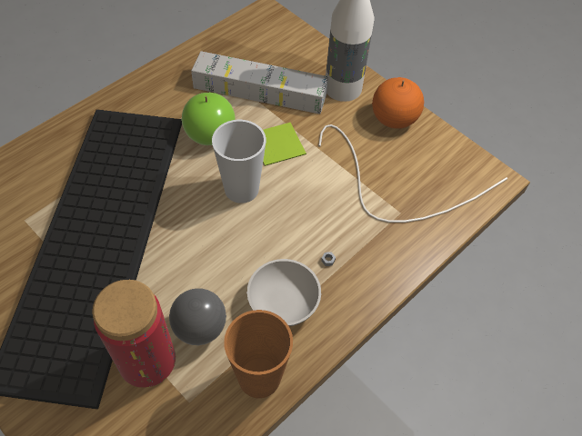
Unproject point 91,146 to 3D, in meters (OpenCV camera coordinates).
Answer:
(-0.285, -0.102, 0.904)

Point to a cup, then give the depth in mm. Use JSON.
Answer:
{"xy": [239, 146], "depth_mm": 856}

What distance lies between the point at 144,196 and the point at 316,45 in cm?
40.8

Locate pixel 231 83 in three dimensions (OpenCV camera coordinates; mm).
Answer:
(-91, -206, 967)

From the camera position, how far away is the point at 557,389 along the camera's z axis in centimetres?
169.7

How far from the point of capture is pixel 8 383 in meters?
0.72

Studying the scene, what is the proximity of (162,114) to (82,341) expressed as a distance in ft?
1.24

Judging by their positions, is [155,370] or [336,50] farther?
[336,50]

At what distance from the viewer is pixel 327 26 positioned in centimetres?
247.1

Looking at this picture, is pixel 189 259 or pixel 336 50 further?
pixel 336 50

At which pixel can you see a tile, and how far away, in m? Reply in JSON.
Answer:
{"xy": [282, 144], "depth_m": 0.936}

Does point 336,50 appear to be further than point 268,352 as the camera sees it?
Yes

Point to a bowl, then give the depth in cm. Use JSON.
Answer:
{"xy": [285, 290], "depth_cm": 80.3}

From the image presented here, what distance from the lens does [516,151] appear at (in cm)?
215.2

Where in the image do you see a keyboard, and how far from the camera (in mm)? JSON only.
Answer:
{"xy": [87, 260], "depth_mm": 806}

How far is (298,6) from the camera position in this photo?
8.305 ft

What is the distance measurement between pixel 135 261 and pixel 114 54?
1.74 meters

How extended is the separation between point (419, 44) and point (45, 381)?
6.761 ft

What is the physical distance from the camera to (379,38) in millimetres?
2443

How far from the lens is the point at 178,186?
89.2 centimetres

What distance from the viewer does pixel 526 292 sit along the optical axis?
6.082ft
